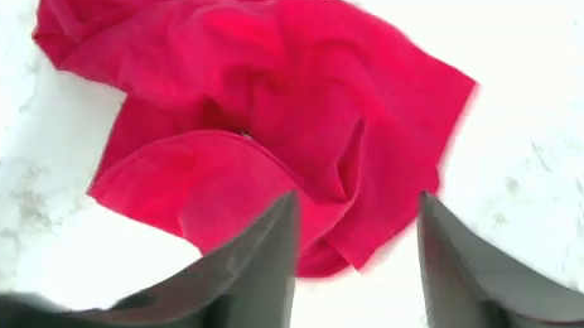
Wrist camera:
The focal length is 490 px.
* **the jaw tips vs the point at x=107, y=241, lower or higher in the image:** higher
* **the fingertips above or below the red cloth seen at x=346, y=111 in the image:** below
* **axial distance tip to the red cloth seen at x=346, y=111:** 0.181 m
